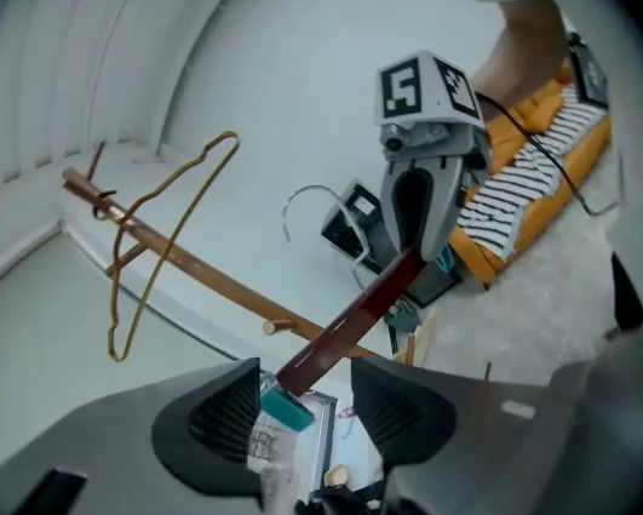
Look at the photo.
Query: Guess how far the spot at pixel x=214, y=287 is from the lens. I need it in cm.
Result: approx. 24.7 cm
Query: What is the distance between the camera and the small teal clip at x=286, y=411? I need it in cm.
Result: approx. 10.4 cm
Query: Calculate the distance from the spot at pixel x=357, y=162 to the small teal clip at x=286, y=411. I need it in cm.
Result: approx. 146.0 cm
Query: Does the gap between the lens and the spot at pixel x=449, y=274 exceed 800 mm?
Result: yes
